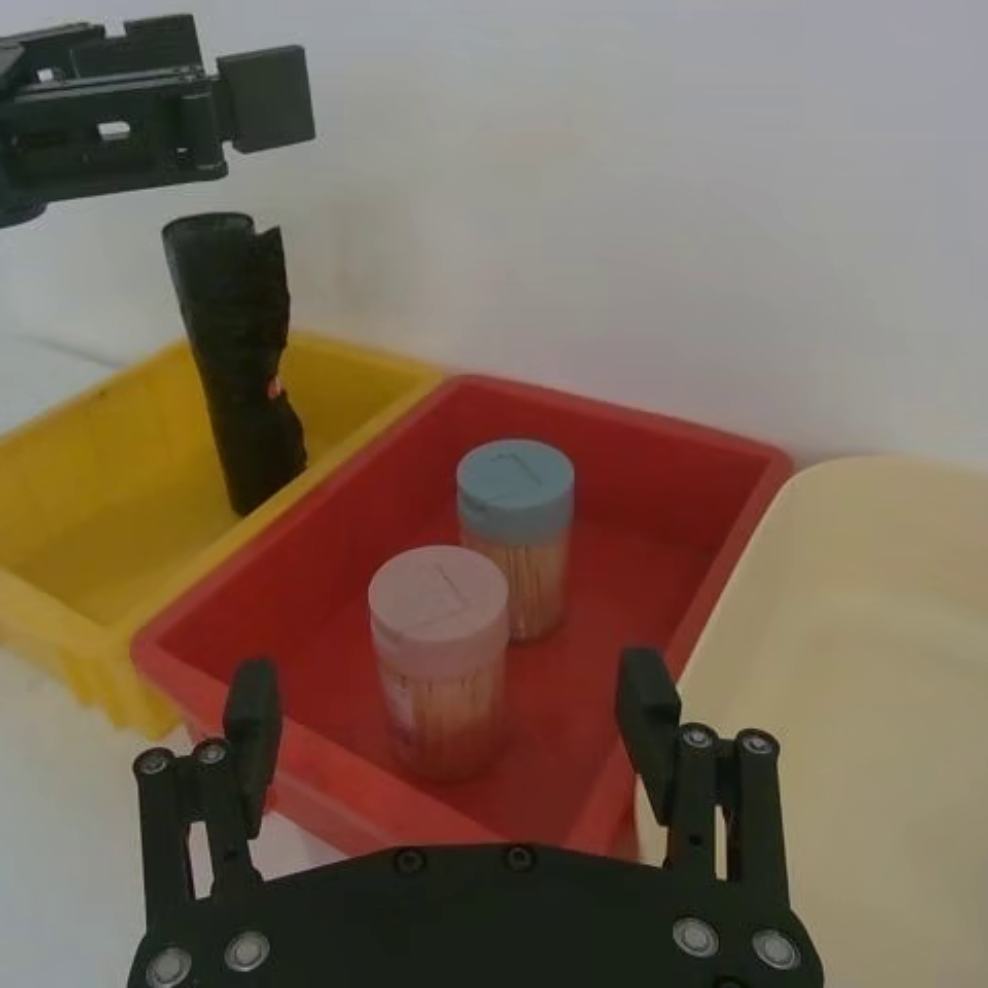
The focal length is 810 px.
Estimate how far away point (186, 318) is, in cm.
39.8
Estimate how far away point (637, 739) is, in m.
0.157
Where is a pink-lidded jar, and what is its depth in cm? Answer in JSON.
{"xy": [435, 657], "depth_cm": 28.2}
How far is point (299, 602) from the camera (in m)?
0.372
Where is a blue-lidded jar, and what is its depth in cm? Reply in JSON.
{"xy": [517, 532], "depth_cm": 34.2}
